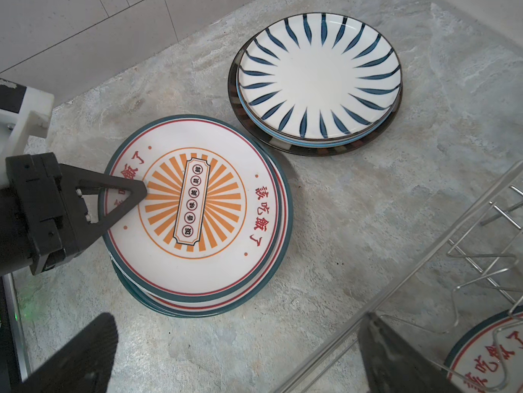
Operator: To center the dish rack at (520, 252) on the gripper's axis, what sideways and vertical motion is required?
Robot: It's 293 mm right and 92 mm down.
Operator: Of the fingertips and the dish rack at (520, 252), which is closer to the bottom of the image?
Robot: The fingertips are closer to the bottom edge than the dish rack at (520, 252).
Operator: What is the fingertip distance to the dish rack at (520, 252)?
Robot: 339 mm, roughly.
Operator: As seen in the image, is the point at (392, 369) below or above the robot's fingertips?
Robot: The point at (392, 369) appears below the robot's fingertips in the image.
